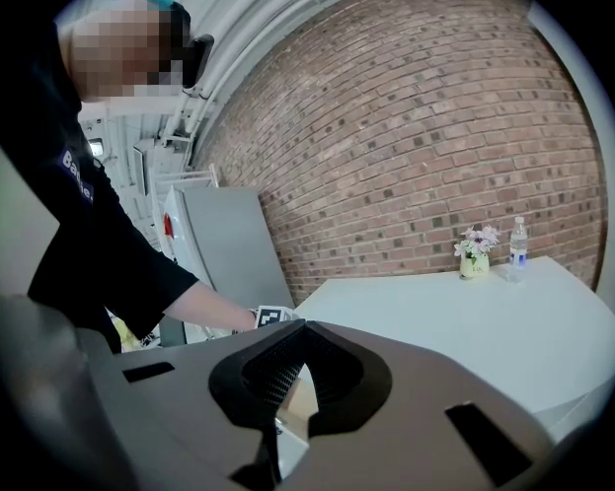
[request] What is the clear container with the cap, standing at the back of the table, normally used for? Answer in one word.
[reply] Drinking
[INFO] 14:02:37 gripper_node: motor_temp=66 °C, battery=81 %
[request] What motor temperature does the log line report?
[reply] The log line reports a motor temperature of 66 °C.
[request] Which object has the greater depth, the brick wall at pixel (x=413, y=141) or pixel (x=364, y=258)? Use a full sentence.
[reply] Between the brick wall at pixel (x=413, y=141) and pixel (x=364, y=258), the more distant from the lens is pixel (x=364, y=258).
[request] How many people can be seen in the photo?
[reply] Just one person.
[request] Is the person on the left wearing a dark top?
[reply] Yes, the person on the left is wearing a dark top.
